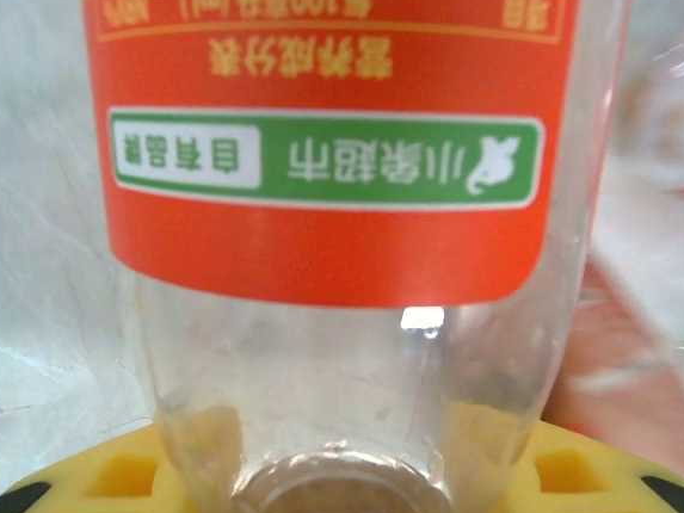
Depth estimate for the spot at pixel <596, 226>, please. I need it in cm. I'd say 15.6cm.
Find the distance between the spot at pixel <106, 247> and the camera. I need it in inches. About 5.2in.
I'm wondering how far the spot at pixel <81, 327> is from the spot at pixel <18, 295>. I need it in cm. Somewhere around 1.9cm.
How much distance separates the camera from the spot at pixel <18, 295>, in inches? 5.0in, roughly.
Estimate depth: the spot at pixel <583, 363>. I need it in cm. 14.6cm from the camera.
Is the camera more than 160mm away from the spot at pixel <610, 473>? nope
